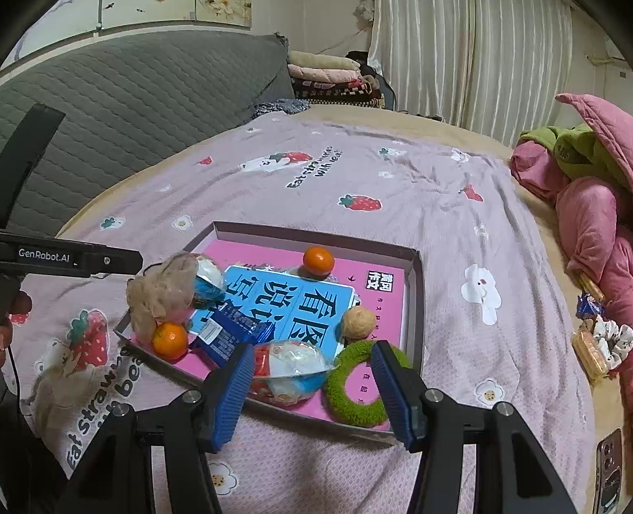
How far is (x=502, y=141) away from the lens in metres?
1.912

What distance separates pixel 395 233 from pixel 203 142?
846 millimetres

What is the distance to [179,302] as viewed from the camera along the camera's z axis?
0.217 m

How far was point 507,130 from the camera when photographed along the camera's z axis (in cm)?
182.0

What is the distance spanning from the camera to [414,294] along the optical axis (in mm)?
269

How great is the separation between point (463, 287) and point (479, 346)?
87 millimetres

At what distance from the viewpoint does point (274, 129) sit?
2.743ft

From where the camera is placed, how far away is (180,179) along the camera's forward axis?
1.830ft

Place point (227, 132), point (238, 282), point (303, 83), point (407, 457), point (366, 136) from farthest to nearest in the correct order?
1. point (303, 83)
2. point (227, 132)
3. point (366, 136)
4. point (238, 282)
5. point (407, 457)

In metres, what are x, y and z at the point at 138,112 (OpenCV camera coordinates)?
(-0.602, -0.517, 0.612)

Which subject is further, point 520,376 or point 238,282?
point 238,282

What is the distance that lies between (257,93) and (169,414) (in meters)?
1.538

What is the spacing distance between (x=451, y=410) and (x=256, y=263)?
0.986 ft

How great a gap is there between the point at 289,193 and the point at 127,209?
15.03 inches

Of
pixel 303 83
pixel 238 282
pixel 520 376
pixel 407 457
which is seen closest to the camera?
pixel 407 457

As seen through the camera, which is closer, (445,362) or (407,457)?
(407,457)

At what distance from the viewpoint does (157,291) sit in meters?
0.198

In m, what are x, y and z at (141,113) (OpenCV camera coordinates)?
(-0.599, -0.518, 0.623)

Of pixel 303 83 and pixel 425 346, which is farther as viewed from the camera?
pixel 303 83

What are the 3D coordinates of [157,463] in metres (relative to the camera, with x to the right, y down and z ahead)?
(-0.142, 0.176, 0.133)

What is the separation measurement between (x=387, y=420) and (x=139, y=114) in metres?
1.022

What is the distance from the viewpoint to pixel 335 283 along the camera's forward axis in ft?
0.980

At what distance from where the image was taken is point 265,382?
160 millimetres
